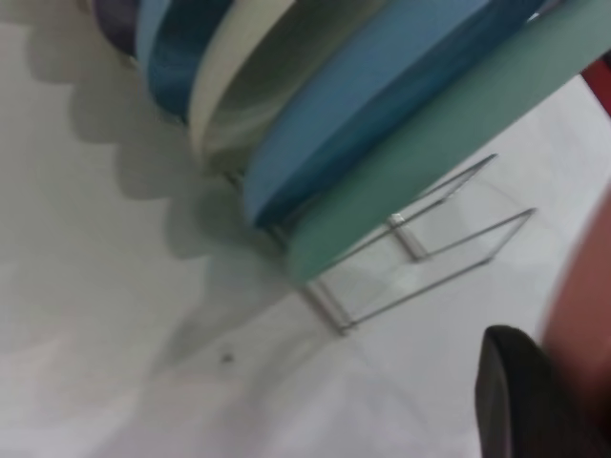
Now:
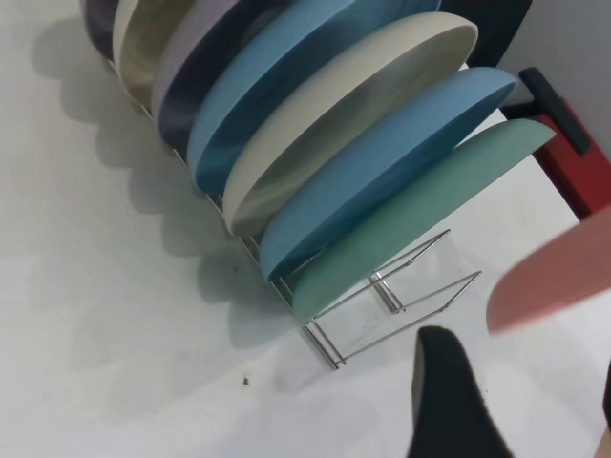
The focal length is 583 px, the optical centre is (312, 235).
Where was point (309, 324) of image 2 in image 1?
[311, 283]
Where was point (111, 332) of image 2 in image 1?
[52, 300]
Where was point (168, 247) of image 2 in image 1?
[128, 190]
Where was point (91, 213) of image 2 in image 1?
[24, 148]
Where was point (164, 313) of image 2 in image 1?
[123, 274]
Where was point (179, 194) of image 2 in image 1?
[143, 121]
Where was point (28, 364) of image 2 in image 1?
out of view
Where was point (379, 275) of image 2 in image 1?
[401, 217]
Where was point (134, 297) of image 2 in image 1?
[82, 254]
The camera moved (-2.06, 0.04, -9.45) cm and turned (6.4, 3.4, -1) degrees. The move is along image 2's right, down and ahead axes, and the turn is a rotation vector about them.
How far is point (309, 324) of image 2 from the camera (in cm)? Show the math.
Match in image 1: (311, 283)
Lens distortion: small
Without the rotation = (311, 283) rotated by (-6.4, -3.4, 1) degrees = (275, 349)
Shift in x = 275 - 309 = -34 px
Pixels from centre = 275 - 312 = -37 px
Depth = (focal length * move right - pixels from centre * move ahead) / shift = (583 * (-2.06) - (-37) * (-9.45)) / (-34) = (-1200.98 - 349.65) / (-34) = -1550.63 / (-34) = 45.6 cm
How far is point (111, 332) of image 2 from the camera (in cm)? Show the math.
Match in image 1: (52, 300)
Lens distortion: small
Without the rotation = (52, 300) rotated by (-6.4, -3.4, 1) degrees = (2, 365)
Shift in x = 2 - 111 = -109 px
Pixels from centre = 2 - 312 = -310 px
Depth = (focal length * move right - pixels from centre * move ahead) / shift = (583 * (-2.06) - (-310) * (-9.45)) / (-109) = (-1200.98 - 2929.5) / (-109) = -4130.48 / (-109) = 37.9 cm
